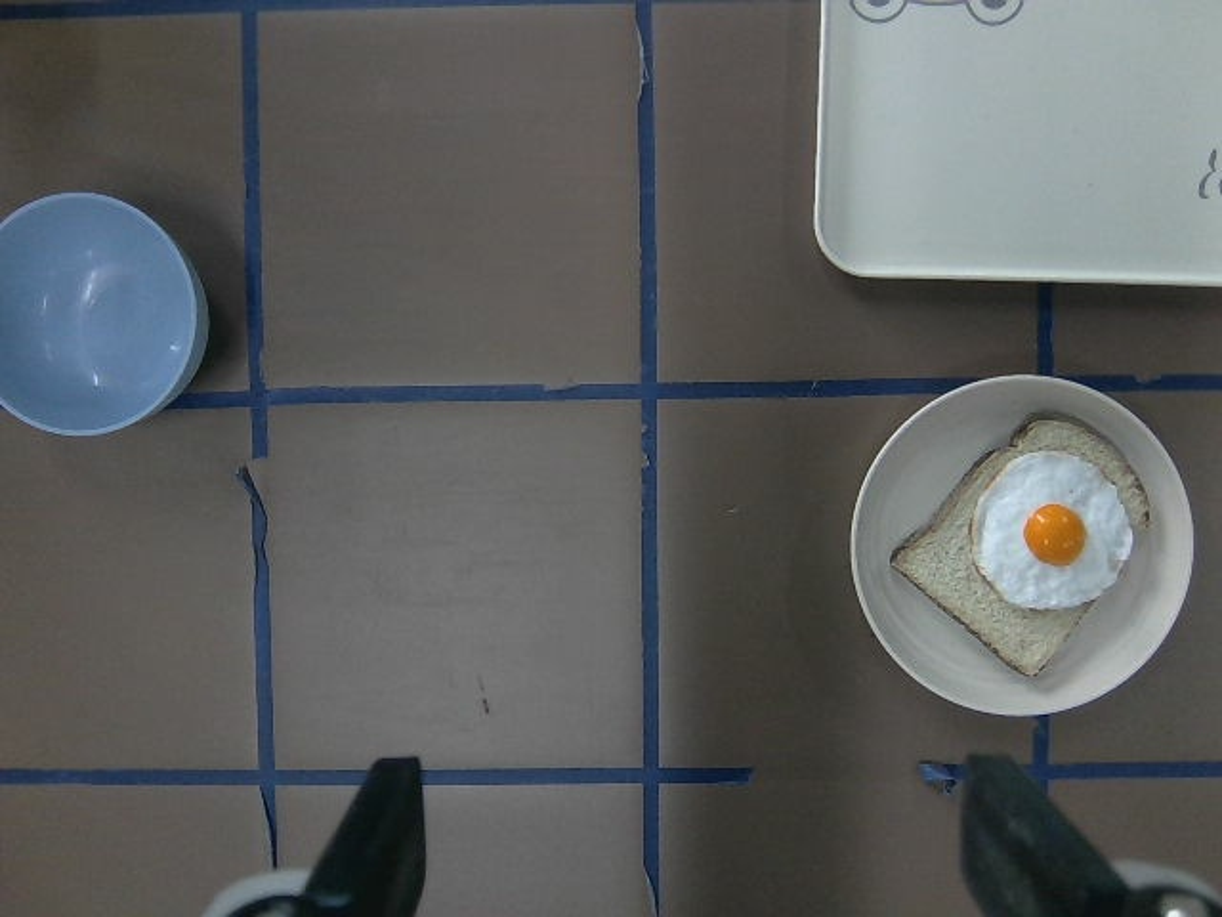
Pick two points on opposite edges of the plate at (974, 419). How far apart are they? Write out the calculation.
Physical size ≈ 19.7 cm
Opposite edges: (1021, 377), (1021, 713)
Apparent size = 713 - 377 = 336 px
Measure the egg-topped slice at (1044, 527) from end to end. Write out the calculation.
Physical size ≈ 9.1 cm
Opposite edges: (994, 477), (1105, 588)
Apparent size = √((1105 - 994)² + (588 - 477)²) = 157 px
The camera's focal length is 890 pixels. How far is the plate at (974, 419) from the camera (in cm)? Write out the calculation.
Depth = focal length × physical size / apparent size = 890 × 19.7 / 336 = 52.2 cm
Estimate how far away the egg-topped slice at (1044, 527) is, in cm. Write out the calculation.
Depth = focal length × physical size / apparent size = 890 × 9.1 / 157 = 51.6 cm
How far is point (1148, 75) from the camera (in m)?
0.527
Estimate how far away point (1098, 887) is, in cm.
11.0
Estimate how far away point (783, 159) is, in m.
0.533
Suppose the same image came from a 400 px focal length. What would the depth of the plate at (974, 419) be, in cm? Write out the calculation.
Depth = focal length × physical size / apparent size = 400 × 19.7 / 336 = 23.5 cm
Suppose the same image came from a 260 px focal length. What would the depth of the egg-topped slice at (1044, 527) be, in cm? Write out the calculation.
Depth = focal length × physical size / apparent size = 260 × 9.1 / 157 = 15.1 cm
